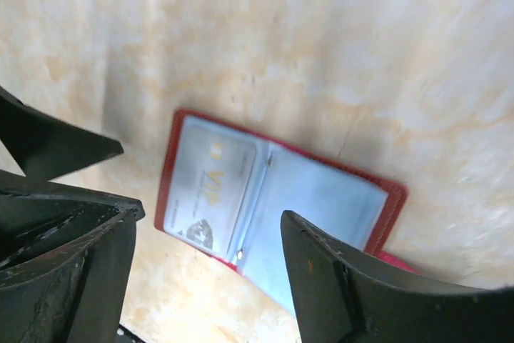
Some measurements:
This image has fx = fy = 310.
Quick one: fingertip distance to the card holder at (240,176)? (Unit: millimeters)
66 mm

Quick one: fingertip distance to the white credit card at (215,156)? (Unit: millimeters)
74 mm

